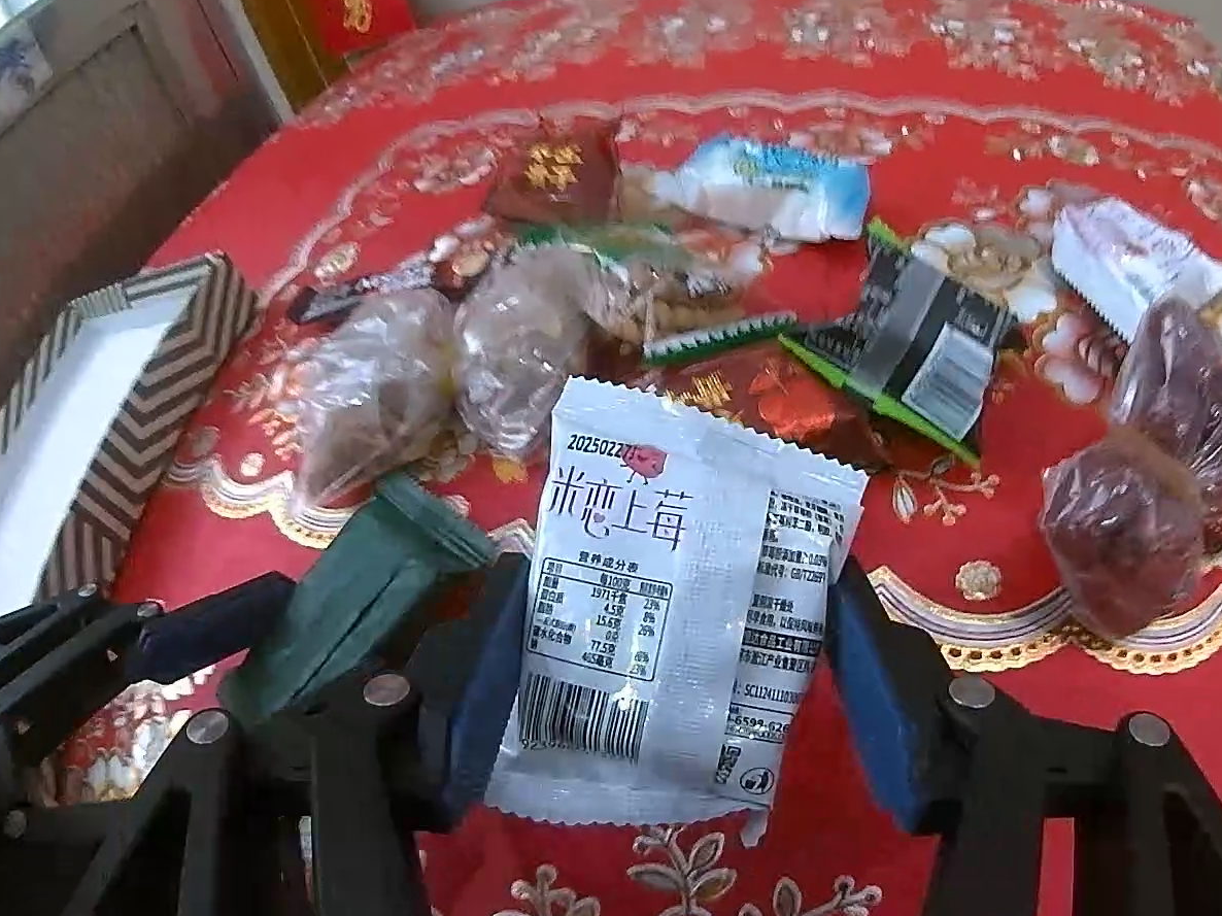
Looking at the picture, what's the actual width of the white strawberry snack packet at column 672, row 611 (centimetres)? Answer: 5.1 centimetres
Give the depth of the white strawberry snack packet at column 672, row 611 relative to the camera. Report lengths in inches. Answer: It's 4.0 inches away.
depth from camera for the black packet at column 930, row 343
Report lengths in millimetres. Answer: Depth: 150 millimetres.
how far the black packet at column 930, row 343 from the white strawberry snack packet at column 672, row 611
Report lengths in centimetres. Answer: 9.6 centimetres or so.
